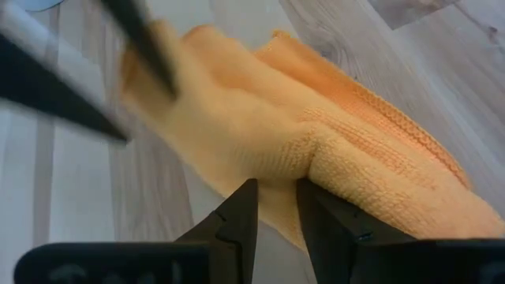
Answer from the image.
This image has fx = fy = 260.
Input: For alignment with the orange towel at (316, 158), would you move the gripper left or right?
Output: Right.
